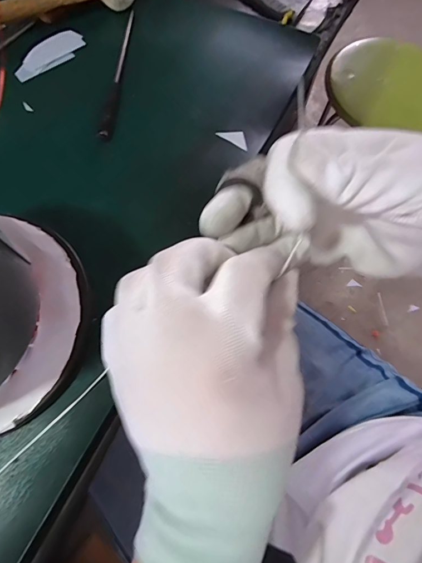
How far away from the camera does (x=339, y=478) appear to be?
338 millimetres

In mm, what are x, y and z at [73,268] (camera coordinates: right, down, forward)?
(-121, -12, 306)

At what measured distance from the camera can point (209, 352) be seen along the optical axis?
13.3 cm

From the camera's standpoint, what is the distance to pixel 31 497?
25.7cm

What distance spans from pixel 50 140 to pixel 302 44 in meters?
0.32

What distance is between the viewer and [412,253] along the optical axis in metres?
0.18

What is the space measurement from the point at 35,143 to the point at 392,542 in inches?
18.62

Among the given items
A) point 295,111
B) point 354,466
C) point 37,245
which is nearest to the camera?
point 37,245

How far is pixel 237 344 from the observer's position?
0.444 feet

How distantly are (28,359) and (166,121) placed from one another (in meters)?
0.28

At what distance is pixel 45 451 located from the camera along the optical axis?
0.27 metres

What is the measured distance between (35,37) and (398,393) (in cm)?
63.1

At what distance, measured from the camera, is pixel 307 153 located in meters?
0.15

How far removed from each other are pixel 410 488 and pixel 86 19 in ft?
1.98

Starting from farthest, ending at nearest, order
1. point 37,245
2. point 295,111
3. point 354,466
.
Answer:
point 295,111
point 354,466
point 37,245

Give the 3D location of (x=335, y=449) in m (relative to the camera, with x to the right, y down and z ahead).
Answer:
(0.133, 0.179, 0.372)

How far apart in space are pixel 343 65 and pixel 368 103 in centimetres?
11.6

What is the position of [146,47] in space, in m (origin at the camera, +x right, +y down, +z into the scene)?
(-0.080, -0.289, 0.428)

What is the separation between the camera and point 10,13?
41.2 cm

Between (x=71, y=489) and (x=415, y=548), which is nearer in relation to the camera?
(x=415, y=548)

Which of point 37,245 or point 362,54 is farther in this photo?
point 362,54

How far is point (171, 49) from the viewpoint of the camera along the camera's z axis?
0.43 meters

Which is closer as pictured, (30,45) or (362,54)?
(30,45)
